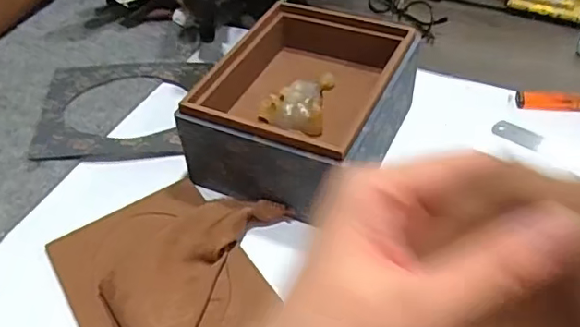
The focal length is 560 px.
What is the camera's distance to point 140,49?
754 mm

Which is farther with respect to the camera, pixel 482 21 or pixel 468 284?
pixel 482 21

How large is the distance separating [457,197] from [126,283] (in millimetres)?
361

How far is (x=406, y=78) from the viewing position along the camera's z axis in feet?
1.921

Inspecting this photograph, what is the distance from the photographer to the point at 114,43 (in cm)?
76.5

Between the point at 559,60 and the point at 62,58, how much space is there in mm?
648

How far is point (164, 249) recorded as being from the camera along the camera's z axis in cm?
50.3

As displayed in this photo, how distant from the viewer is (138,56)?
742 millimetres

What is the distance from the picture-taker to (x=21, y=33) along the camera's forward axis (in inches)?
30.94

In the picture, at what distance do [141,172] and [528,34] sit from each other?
545 millimetres

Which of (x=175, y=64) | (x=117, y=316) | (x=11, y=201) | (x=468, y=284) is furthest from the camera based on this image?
(x=175, y=64)

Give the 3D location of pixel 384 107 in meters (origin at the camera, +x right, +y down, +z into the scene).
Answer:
(0.091, -0.053, 0.531)

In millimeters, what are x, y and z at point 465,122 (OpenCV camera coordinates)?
(201, -47, 637)

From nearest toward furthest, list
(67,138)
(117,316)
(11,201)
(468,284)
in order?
1. (468,284)
2. (117,316)
3. (11,201)
4. (67,138)

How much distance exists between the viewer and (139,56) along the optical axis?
0.738 m

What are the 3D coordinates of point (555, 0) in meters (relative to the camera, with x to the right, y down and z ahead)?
(0.364, -0.224, 0.762)

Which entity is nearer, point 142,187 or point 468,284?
point 468,284

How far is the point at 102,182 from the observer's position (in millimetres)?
588

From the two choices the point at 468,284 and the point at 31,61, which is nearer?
the point at 468,284

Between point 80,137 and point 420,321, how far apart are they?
53.0 cm

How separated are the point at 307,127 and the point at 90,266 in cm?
23.8

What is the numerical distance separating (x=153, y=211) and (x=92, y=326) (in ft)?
0.386

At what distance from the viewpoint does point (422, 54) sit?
2.380ft
